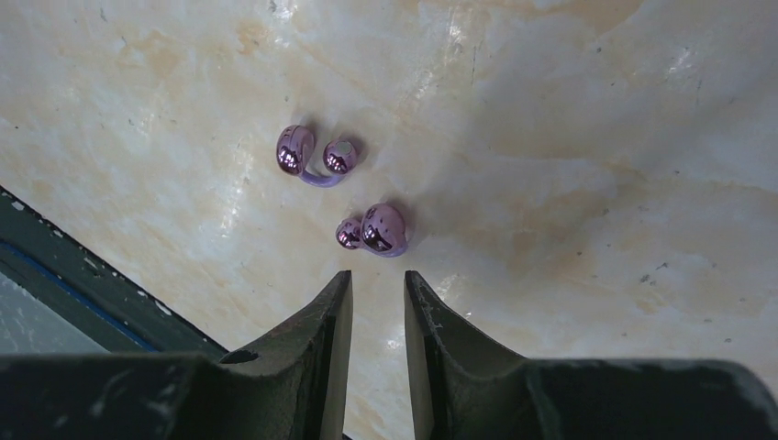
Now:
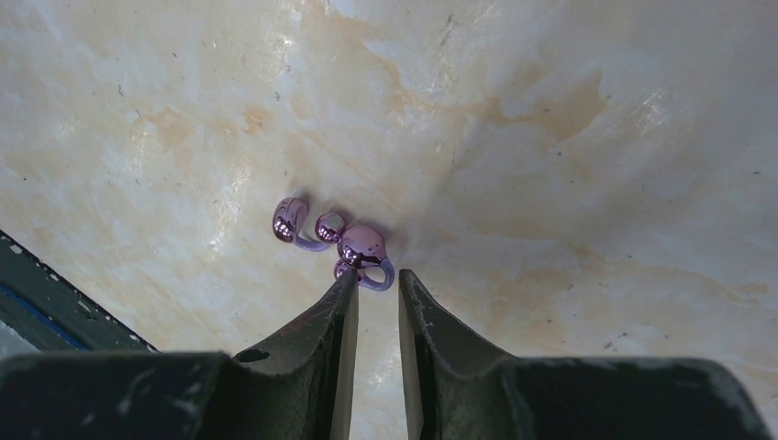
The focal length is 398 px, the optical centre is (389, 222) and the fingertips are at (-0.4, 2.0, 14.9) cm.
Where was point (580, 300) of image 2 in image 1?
[615, 227]
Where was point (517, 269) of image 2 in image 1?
[545, 194]
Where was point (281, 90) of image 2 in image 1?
out of view
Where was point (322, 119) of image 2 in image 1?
[324, 30]
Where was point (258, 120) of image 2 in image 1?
[253, 38]
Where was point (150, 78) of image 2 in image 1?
out of view
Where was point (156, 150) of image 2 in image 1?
[146, 83]
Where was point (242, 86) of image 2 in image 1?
out of view
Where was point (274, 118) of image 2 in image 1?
[271, 34]
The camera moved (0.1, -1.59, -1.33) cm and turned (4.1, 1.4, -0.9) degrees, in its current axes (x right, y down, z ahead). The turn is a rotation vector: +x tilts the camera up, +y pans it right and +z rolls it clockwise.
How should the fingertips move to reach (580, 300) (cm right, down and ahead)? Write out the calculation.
In image 1: (615, 227)
Lens distortion: small
With the camera's turn undone = (615, 227) rotated by (-4.1, -1.4, 0.9) degrees = (603, 259)
Disparity in y = 259 - 300 = -41 px
Pixels from centre = 259 - 222 = 37 px
Depth = (focal length × move down - pixels from centre × move ahead) / disparity = (398 × (-1.59) - 37 × (-1.33)) / (-41) = (-632.82 - (-49.21)) / (-41) = -583.61 / (-41) = 14.2 cm
Right of the camera = (x - centre x) × depth / focal length = (580 - 389) × 14.2 / 398 = 6.8 cm
Down from the camera = (y - centre y) × depth / focal length = (300 - 222) × 14.2 / 398 = 2.8 cm
From the fingertips = (right, down, depth) - fingertips = (6.8, 2.8, 14.2) - (-0.4, 2.0, 14.9) = (7.2, 0.8, -0.7) cm
Between the fingers? no
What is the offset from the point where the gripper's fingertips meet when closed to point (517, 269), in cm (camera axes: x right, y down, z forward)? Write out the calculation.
In image 1: (545, 194)
Lens distortion: small
With the camera's turn undone = (545, 194) rotated by (-4.1, -1.4, 0.9) degrees = (534, 225)
Disparity in y = 225 - 269 = -44 px
Pixels from centre = 225 - 222 = 3 px
Depth = (focal length × move down - pixels from centre × move ahead) / disparity = (398 × (-1.59) - 3 × (-1.33)) / (-44) = (-632.82 - (-3.99)) / (-44) = -628.83 / (-44) = 14.3 cm
Right of the camera = (x - centre x) × depth / focal length = (517 - 389) × 14.3 / 398 = 4.6 cm
Down from the camera = (y - centre y) × depth / focal length = (269 - 222) × 14.3 / 398 = 1.7 cm
From the fingertips = (right, down, depth) - fingertips = (4.6, 1.7, 14.3) - (-0.4, 2.0, 14.9) = (5.0, -0.3, -0.6) cm
Between the fingers? no
